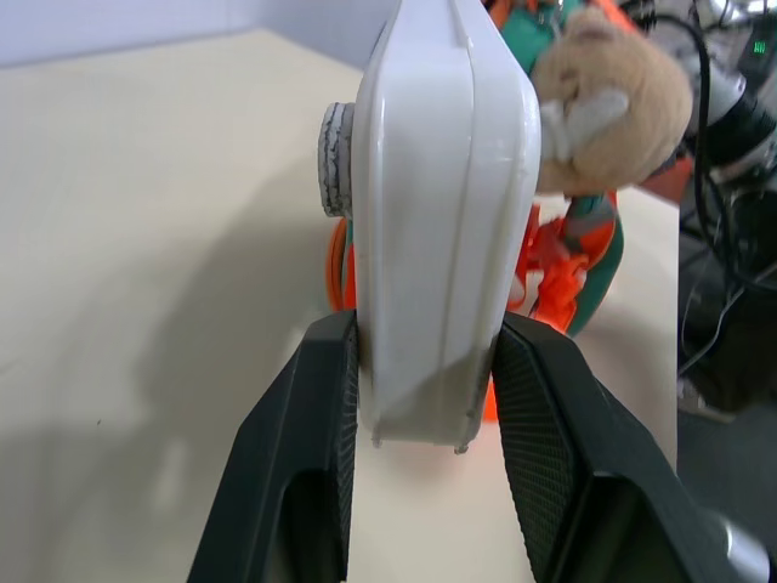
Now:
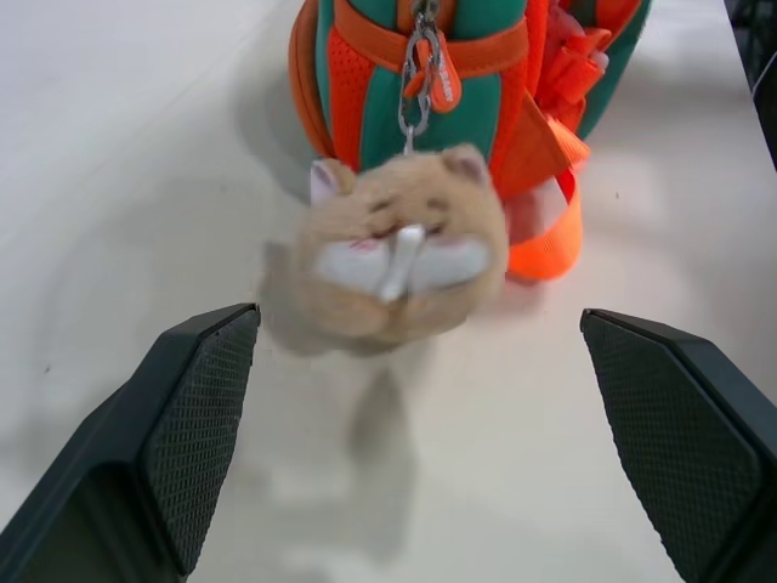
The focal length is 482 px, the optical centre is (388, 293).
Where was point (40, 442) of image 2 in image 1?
[137, 401]
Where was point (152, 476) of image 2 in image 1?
on the gripper
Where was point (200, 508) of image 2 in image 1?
on the gripper
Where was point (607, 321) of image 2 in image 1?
on the gripper
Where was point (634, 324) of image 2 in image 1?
on the gripper
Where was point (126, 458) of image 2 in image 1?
on the gripper
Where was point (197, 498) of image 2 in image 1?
on the gripper
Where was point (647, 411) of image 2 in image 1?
on the gripper
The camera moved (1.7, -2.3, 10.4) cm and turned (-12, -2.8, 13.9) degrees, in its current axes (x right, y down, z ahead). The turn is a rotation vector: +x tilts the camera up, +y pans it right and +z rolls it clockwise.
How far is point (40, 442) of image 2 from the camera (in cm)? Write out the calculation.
In image 1: (137, 401)
Lens distortion: small
Corrected for the turn = (137, 401) rotated by (12, 2.8, -13.9) degrees = (194, 349)
Disparity in x = 194 - 40 = 154 px
Pixels from centre = 194 - 388 = -194 px
Depth = (focal length * move right - pixels from centre * move ahead) / disparity = (482 * 1.7 - (-194) * 10.4) / 154 = (819.4 - (-2017.6)) / 154 = 2837 / 154 = 18.4 cm
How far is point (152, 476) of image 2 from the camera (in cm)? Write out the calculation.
In image 1: it moves with the camera, so can't triangulate
Depth: about 6.0 cm
